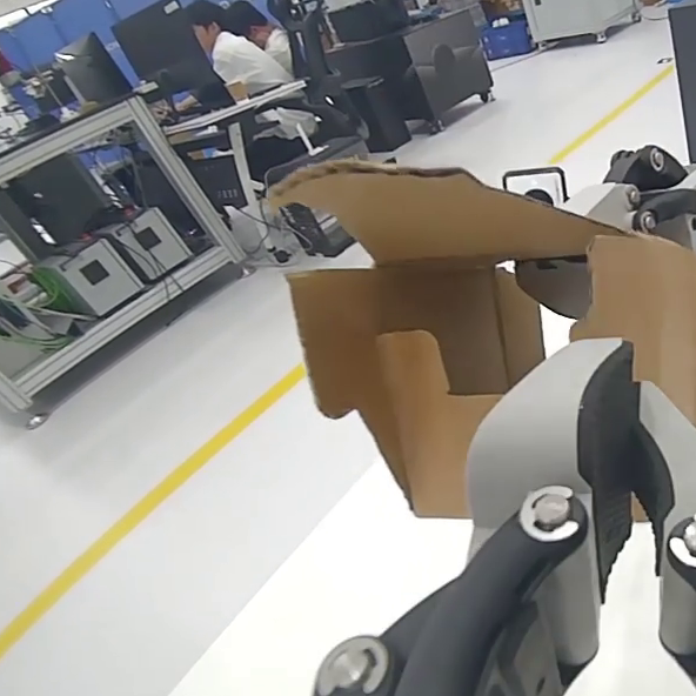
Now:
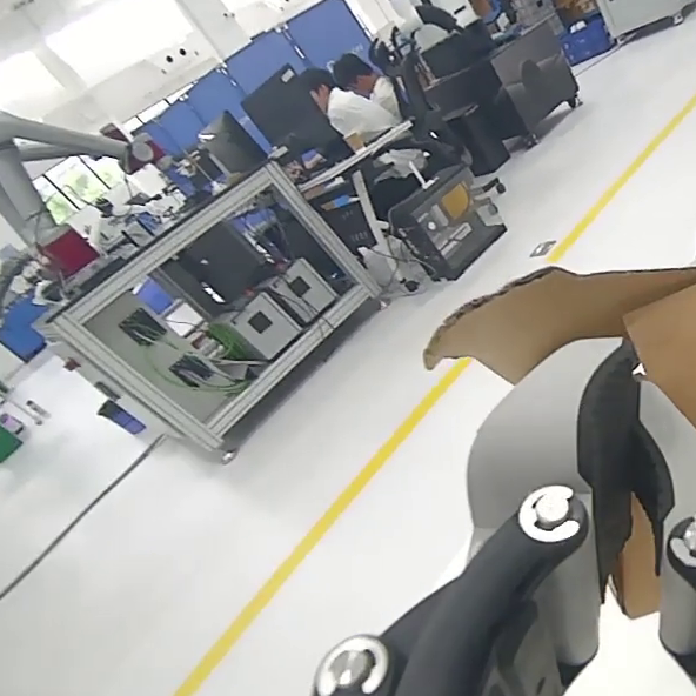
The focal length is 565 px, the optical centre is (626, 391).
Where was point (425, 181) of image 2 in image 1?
[312, 147]
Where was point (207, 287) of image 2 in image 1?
[37, 224]
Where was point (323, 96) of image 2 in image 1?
[210, 36]
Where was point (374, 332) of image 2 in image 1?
[231, 301]
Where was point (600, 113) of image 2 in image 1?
[511, 113]
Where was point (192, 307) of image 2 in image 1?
[15, 245]
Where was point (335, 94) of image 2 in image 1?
[224, 37]
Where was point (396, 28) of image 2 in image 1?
out of view
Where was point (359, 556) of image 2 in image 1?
[182, 548]
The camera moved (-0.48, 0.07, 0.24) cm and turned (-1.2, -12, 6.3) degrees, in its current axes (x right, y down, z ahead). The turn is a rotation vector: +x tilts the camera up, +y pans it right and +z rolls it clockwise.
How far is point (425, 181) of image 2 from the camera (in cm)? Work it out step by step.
In image 1: (312, 147)
Lens distortion: too large to triangulate
Estimated depth ≈ 303.6 cm
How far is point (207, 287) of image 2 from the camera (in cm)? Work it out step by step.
In image 1: (37, 224)
Lens distortion: too large to triangulate
Estimated depth ≈ 294.6 cm
